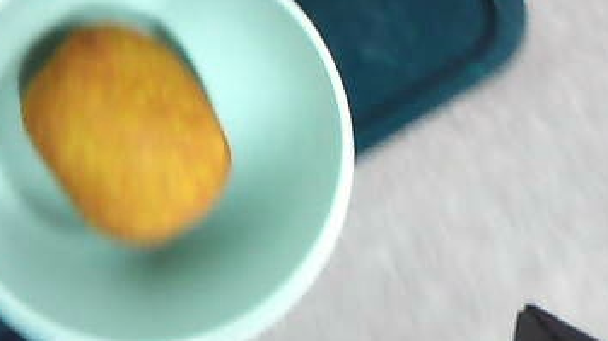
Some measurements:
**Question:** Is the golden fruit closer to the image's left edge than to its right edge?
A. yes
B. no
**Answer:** A. yes

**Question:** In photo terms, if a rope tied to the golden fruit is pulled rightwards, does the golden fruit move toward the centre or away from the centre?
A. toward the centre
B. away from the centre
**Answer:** A. toward the centre

